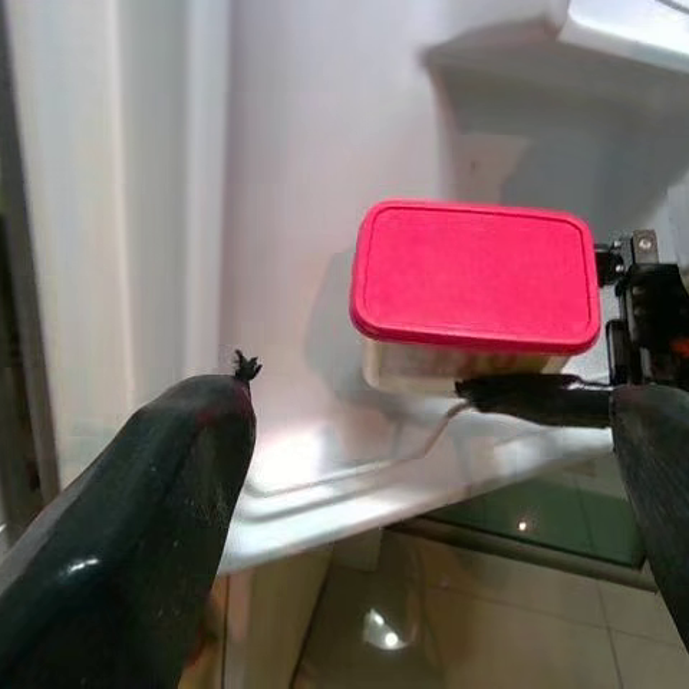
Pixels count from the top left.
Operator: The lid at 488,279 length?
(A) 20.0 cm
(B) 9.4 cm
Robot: (B) 9.4 cm
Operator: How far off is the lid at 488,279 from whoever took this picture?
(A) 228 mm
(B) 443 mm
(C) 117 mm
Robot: (A) 228 mm
